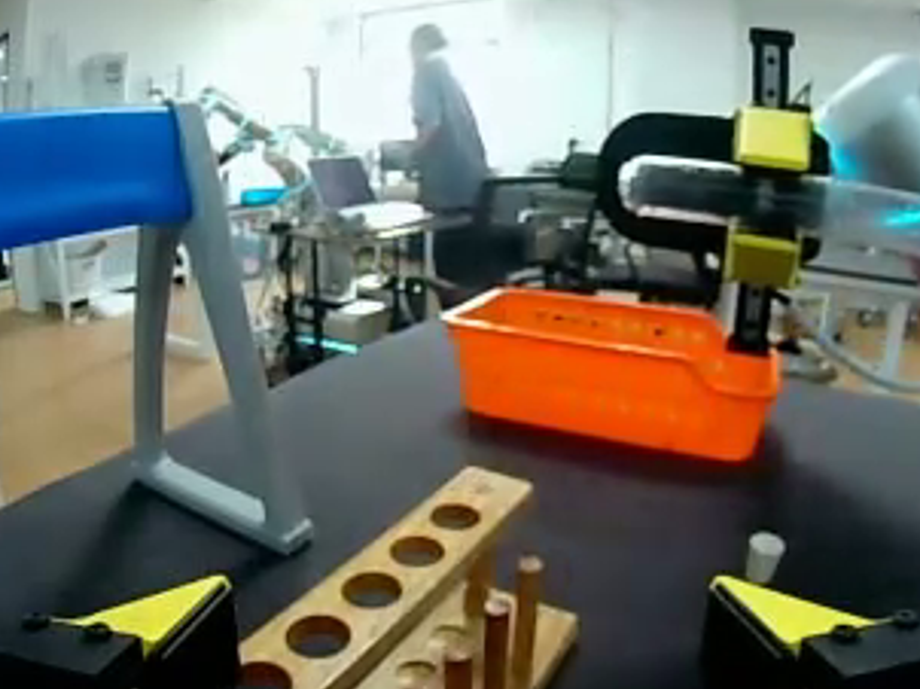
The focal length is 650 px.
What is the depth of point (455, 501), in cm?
28.6
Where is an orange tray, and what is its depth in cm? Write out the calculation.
Position in the image: (568, 364)
Endpoints: (451, 336), (771, 399)
Apparent size = sqrt((771 - 451)^2 + (399 - 336)^2) = 326 px
Physical size: about 27.6 cm
Depth = focal length * physical size / apparent size = 650 * 27.6 / 326 = 55.0 cm
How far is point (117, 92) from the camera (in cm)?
391.4
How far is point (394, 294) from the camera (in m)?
2.909
